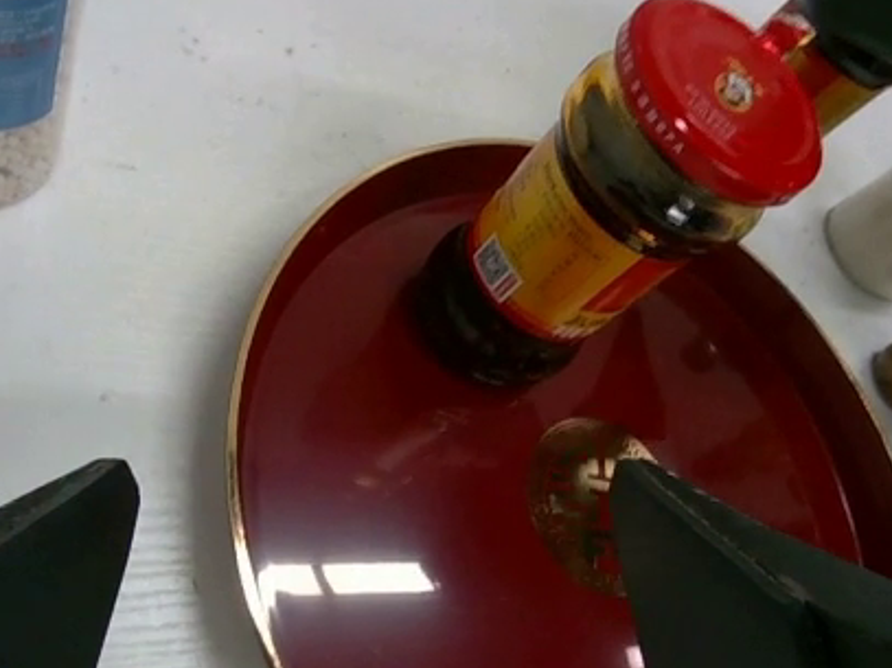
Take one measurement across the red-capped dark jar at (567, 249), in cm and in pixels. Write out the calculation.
Actual span: about 14.0 cm
Opposite edges: (451, 366), (767, 51)
Apparent span = sqrt((767 - 451)^2 + (366 - 51)^2) = 446 px
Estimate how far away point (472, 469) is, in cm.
30.5
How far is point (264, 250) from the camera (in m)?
0.31
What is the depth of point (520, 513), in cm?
30.6
